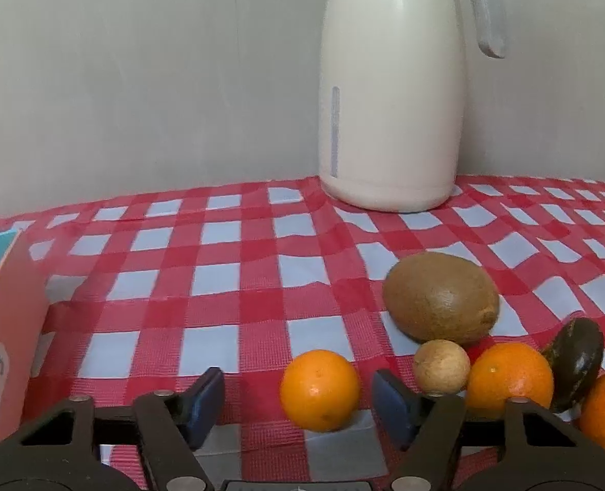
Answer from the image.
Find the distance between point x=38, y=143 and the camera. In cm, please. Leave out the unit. 35.6
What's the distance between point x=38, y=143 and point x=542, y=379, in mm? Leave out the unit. 492
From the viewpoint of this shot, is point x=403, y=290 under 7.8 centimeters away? no
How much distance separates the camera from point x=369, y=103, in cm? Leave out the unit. 27.1
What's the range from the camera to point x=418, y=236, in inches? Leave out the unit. 10.9
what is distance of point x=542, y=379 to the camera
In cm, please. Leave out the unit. 11.8
